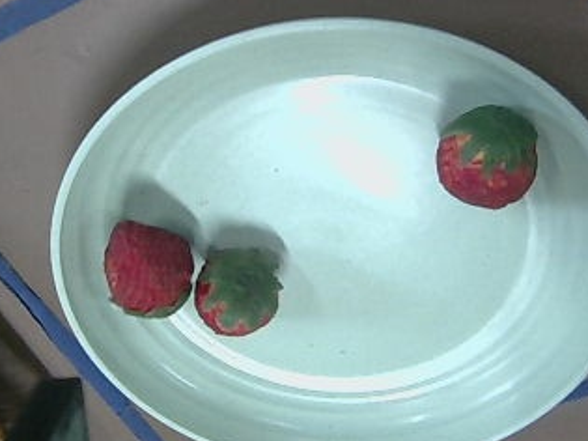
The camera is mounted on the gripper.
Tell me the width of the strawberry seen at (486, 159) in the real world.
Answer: around 2.9 cm
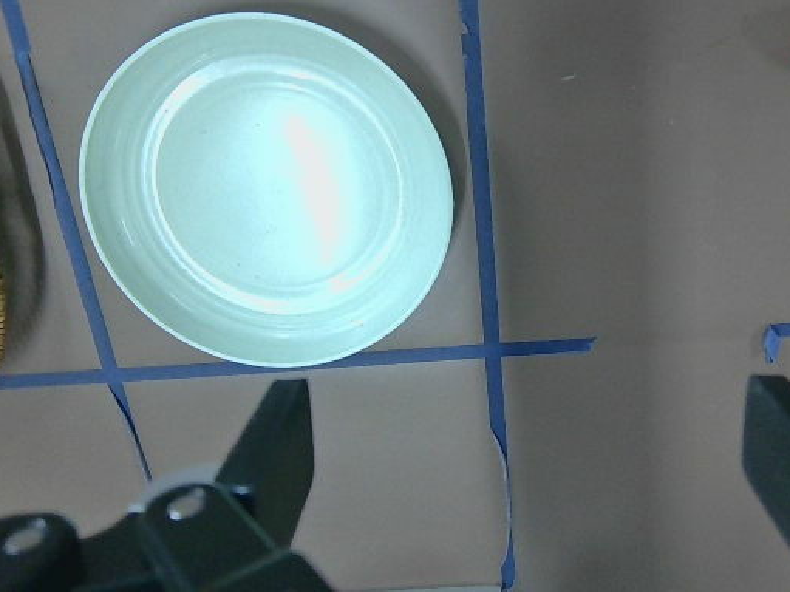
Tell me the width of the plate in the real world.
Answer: around 19.7 cm
